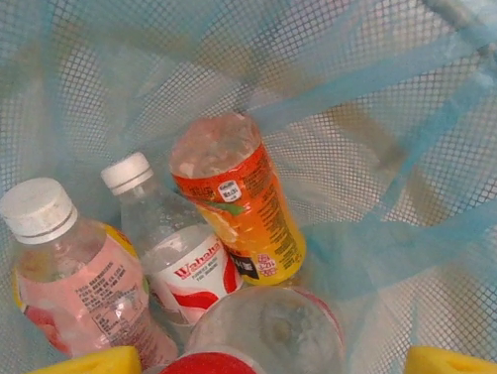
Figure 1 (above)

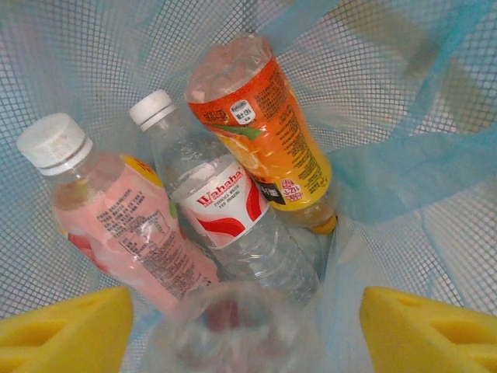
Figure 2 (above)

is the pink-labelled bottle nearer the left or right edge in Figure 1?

left

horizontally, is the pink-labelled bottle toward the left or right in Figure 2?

left

